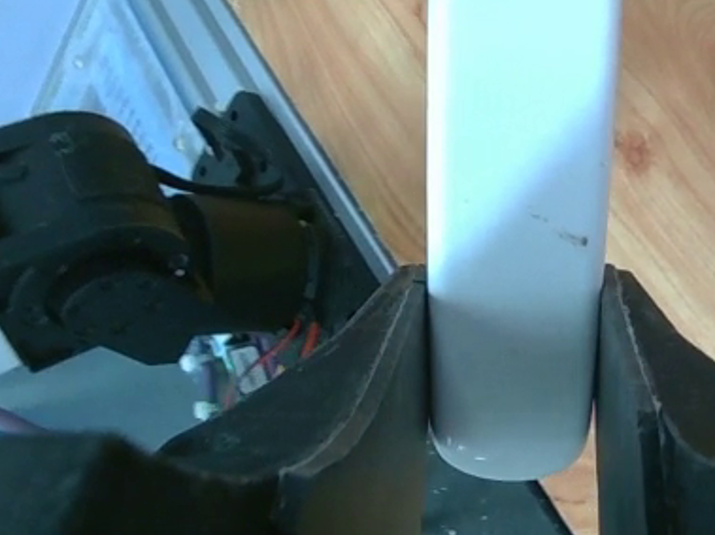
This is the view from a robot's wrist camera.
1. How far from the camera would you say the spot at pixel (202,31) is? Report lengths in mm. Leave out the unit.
489
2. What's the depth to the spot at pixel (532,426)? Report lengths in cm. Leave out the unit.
12.8
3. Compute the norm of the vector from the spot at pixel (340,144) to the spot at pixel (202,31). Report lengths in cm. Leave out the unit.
14.7
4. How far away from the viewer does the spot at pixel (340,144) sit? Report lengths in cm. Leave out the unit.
39.6
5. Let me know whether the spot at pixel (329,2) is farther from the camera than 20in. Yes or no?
no
